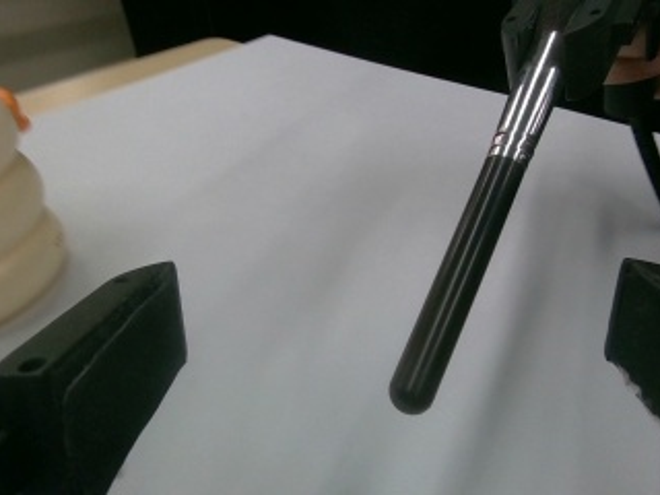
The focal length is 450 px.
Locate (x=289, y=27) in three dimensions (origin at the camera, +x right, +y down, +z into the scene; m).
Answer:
(-0.103, -0.570, 1.162)

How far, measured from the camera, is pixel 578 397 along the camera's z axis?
0.206m

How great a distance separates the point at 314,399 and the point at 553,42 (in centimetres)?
16.5

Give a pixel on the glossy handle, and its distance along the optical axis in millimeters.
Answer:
(471,242), 120 millimeters

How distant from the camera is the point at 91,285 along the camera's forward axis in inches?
9.72

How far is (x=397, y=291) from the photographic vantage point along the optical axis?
0.254 metres

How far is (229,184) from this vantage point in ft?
1.082

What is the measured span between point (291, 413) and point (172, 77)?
0.413m

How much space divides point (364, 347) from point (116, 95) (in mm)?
367

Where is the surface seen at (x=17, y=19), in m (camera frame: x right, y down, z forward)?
(-0.917, -0.670, 1.351)

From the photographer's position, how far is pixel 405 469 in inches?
7.00

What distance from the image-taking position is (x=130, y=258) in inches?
10.41

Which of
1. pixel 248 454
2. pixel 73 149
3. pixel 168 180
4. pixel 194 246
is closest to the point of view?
pixel 248 454

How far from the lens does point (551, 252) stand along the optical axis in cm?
28.6

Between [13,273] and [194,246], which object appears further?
[194,246]

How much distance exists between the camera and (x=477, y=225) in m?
0.122

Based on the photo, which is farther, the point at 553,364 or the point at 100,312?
the point at 553,364

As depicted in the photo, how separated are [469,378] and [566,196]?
201 mm
